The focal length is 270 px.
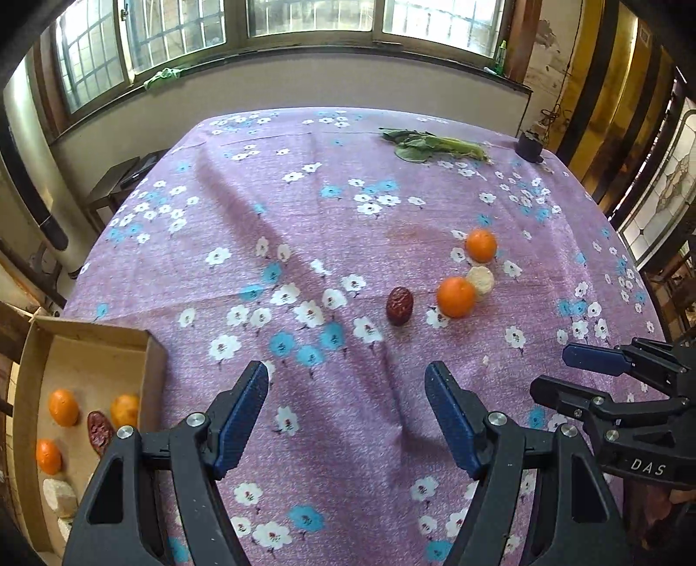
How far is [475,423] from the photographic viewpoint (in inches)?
2.79

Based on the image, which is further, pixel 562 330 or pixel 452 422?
pixel 562 330

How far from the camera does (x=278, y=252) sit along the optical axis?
235 mm

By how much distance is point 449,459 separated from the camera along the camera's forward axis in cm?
15.6

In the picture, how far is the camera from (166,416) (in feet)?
0.530

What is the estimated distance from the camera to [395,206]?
0.300 m

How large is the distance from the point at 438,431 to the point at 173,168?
0.501m

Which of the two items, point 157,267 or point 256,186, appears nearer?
point 157,267

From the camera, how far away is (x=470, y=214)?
0.302m

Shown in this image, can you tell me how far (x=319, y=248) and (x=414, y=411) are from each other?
171mm

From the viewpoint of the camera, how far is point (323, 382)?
18.7 cm

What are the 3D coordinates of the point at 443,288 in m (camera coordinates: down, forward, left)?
(-0.004, 0.212, -0.080)

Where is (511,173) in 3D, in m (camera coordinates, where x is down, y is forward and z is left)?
(-0.218, 0.384, -0.298)

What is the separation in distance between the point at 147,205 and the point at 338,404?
0.367 m

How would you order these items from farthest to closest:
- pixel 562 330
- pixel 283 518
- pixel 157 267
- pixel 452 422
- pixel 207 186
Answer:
1. pixel 207 186
2. pixel 157 267
3. pixel 562 330
4. pixel 283 518
5. pixel 452 422

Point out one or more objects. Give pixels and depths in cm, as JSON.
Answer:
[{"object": "orange", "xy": [456, 297], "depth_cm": 20.5}, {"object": "cloth", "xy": [305, 218], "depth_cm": 28.4}, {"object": "pale chunk", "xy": [480, 282], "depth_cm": 21.8}]

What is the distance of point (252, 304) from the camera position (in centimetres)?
22.2
